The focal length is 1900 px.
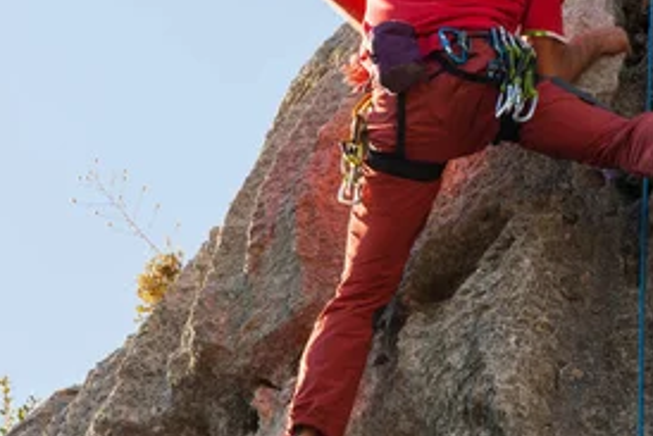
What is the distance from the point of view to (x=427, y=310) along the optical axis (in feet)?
25.6

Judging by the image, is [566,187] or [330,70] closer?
[566,187]

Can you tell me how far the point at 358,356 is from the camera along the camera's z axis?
7271 mm

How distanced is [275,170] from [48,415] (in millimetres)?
2195

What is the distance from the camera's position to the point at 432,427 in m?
7.40

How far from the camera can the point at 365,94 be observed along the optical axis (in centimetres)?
827

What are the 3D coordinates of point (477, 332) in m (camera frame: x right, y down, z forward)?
(0.58, 0.44, 7.33)

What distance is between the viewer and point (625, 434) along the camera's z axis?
22.7 feet

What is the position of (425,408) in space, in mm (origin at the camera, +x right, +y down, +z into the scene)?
(386, 744, 7435)

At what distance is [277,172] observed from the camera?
871 centimetres

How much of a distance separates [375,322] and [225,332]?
0.81 meters

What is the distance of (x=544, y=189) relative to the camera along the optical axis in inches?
303

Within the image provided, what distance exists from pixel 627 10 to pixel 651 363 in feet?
6.56

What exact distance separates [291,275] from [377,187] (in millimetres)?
1100

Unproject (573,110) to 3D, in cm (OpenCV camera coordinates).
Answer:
(94, -41, 723)

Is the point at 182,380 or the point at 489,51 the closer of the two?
the point at 489,51

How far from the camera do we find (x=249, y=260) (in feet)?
28.1

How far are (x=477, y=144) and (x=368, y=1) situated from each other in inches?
31.5

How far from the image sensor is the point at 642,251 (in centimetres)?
740

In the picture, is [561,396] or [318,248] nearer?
[561,396]

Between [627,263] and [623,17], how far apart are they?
1399 millimetres
